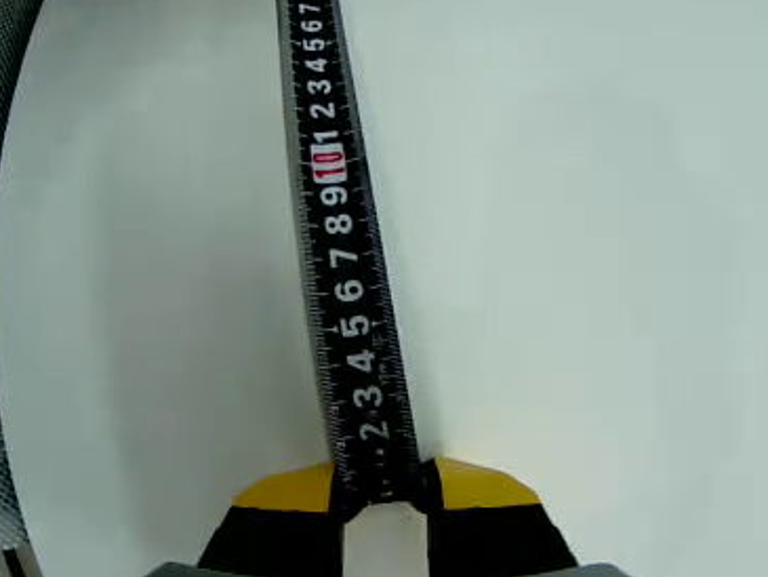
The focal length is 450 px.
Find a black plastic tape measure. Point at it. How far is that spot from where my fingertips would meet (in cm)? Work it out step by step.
Where the fingertips would meet: pixel (403, 457), depth ≈ 12.5 cm
Black plastic tape measure: pixel (356, 352), depth ≈ 11.6 cm
Forward = object depth - fingertip depth = 11.6 - 12.5 = -0.9 cm
Right of the fingertips ≈ -1.3 cm
Down from the fingertips ≈ -3.5 cm
Total distance = √(forward² + right² + down²) = √((-0.9)² + (-1.3)² + (-3.5)²) = 3.8 cm
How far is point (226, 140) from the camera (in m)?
0.151
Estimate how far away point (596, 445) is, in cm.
12.2
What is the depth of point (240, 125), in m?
0.152
